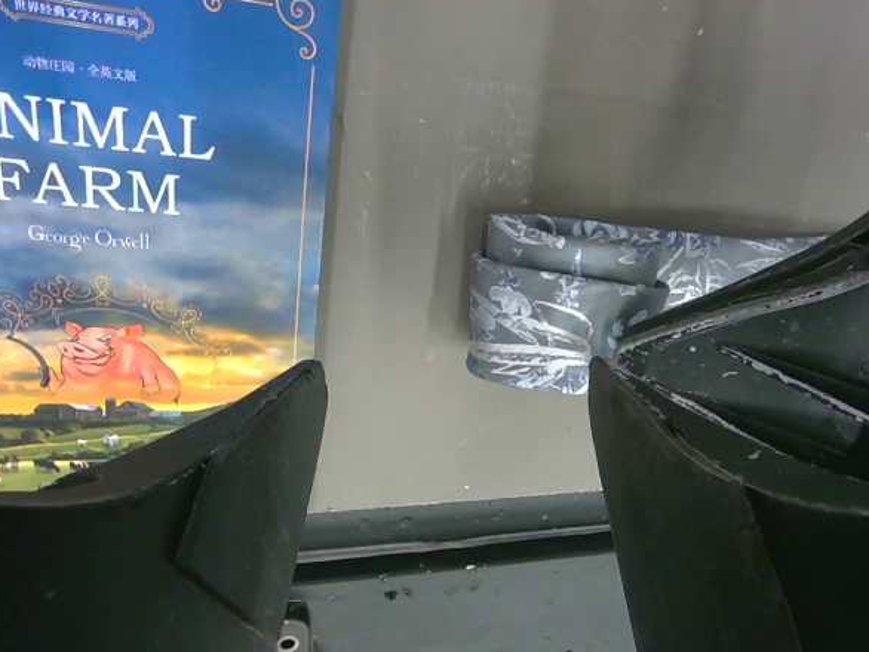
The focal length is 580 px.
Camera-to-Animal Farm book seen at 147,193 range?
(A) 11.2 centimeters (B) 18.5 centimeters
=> (B) 18.5 centimeters
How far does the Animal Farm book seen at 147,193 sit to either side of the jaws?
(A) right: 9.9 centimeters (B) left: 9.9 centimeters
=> (B) left: 9.9 centimeters
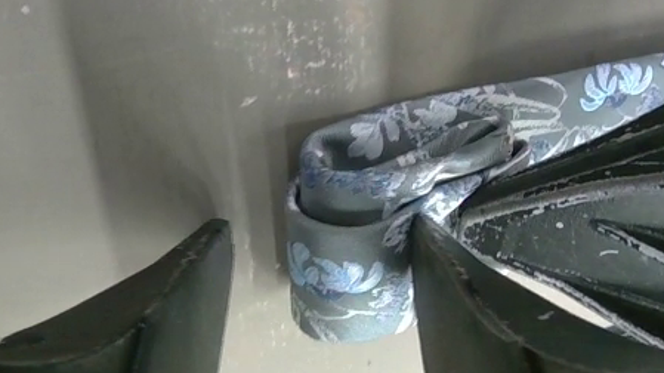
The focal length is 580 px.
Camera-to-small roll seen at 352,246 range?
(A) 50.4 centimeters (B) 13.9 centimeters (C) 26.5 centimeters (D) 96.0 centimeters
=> (B) 13.9 centimeters
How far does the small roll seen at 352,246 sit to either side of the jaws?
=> Right: 0.8 centimeters
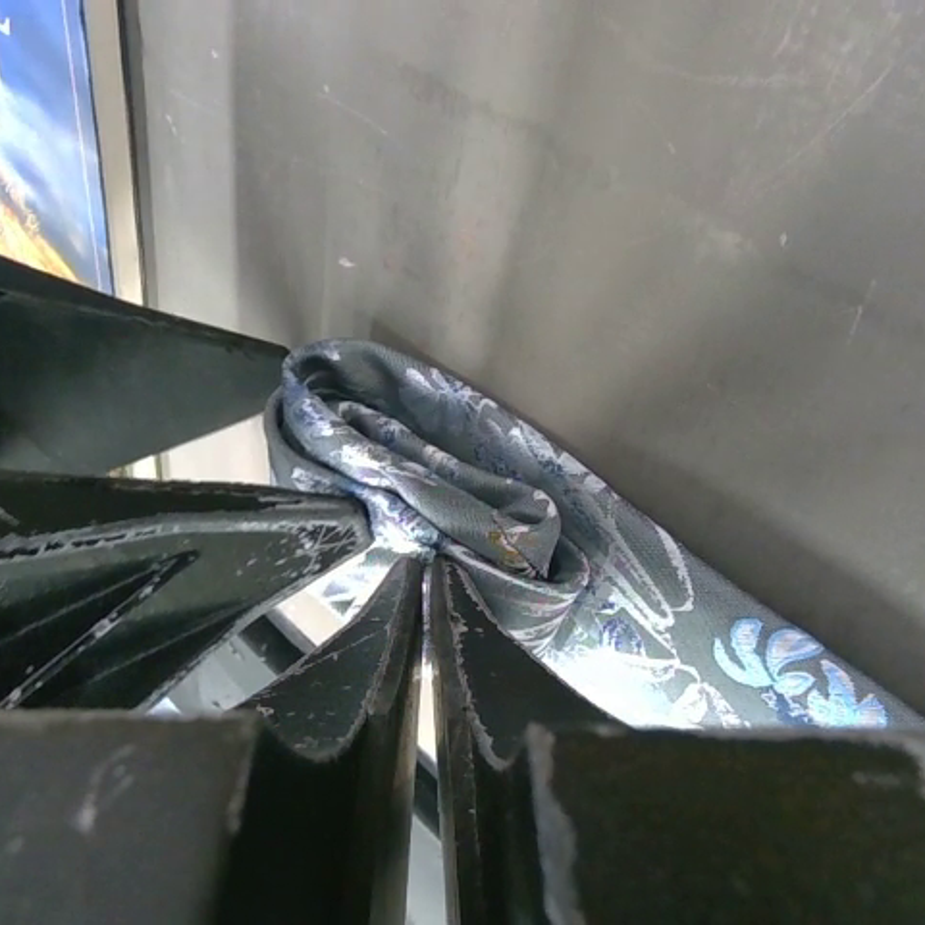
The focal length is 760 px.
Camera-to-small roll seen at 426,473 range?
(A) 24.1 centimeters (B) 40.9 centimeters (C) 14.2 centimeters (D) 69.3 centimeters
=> (C) 14.2 centimeters
